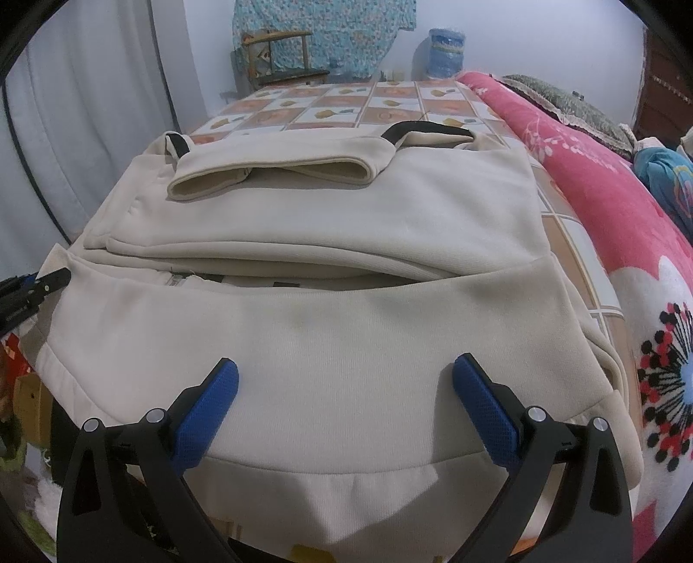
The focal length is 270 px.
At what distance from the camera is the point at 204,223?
167 mm

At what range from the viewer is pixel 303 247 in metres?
0.130

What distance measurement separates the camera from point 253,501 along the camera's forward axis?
7.6 cm

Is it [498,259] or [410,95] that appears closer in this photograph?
[498,259]

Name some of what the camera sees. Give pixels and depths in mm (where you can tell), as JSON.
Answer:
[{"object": "large cream sweatshirt", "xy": [321, 217], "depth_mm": 156}, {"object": "tiled-pattern bed", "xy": [347, 104], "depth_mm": 390}, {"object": "pink flowered blanket", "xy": [628, 243]}]

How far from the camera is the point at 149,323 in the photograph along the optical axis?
12.5 centimetres

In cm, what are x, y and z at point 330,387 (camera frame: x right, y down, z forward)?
(-0.6, 4.3, 10.7)

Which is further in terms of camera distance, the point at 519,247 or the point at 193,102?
the point at 193,102

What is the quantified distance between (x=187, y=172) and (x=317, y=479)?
0.244m

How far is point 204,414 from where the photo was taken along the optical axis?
0.248 feet

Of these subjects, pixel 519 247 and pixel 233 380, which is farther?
pixel 519 247

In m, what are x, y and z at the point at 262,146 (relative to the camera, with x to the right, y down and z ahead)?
(-0.074, -0.128, 0.212)

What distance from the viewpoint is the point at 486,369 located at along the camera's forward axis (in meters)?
0.102

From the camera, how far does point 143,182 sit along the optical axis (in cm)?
22.8

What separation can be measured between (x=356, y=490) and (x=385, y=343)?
0.066m

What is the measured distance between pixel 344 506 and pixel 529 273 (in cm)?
13.4

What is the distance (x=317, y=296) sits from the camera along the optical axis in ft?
0.433

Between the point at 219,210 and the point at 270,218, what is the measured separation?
5.4 cm
